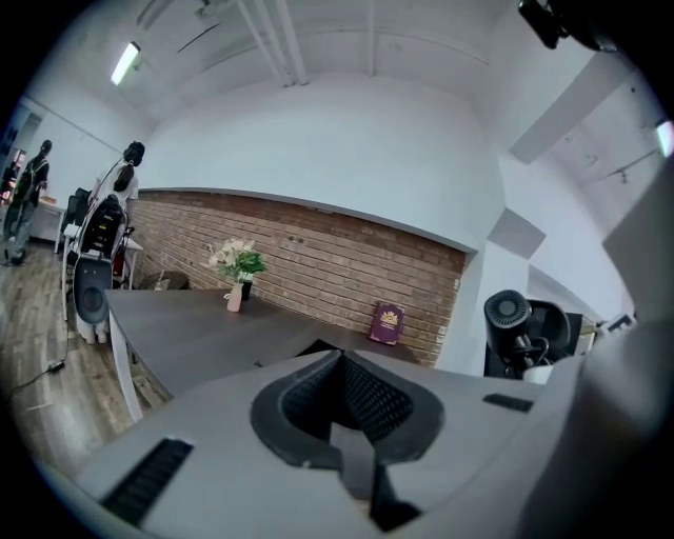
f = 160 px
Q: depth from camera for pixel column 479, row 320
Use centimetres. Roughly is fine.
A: The camera is 68 cm from pixel column 479, row 320.
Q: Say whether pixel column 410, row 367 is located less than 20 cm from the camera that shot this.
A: Yep.
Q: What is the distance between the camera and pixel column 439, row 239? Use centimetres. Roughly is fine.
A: Maybe 85 cm.
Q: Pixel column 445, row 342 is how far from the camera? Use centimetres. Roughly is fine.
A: Roughly 85 cm.
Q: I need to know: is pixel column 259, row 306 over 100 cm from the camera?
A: Nope.
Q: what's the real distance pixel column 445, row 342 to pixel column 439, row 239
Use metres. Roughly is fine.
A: Somewhere around 0.65 m.
